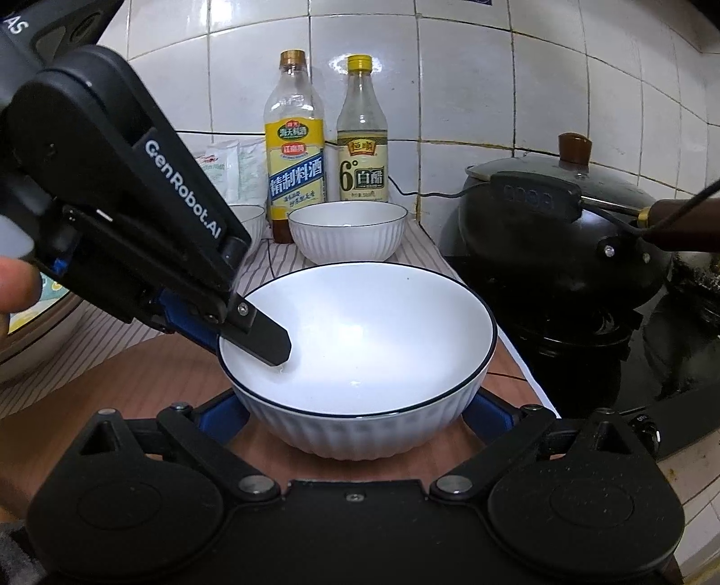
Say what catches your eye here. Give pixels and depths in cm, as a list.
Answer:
- brown board (134,383): 19.1 cm

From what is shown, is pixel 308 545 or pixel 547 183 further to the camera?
pixel 547 183

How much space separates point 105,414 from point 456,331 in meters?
0.14

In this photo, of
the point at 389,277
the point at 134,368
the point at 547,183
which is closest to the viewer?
the point at 389,277

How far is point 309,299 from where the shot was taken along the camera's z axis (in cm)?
17.4

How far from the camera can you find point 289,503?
53 mm

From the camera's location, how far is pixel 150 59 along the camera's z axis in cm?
33.2

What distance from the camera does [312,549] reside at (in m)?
0.04

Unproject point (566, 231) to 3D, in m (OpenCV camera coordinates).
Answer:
(0.169, -0.065, 0.227)

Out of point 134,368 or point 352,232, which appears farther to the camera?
point 352,232

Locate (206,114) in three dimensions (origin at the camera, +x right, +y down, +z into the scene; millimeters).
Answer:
(-223, -292, 396)

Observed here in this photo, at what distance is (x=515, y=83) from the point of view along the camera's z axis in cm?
38.4

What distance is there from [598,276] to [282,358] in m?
0.26

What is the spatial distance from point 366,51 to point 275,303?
1.373ft

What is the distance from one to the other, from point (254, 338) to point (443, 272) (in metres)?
0.24

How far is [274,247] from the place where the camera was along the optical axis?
411 millimetres

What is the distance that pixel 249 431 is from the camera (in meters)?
0.15

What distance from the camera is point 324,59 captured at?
14.53 inches
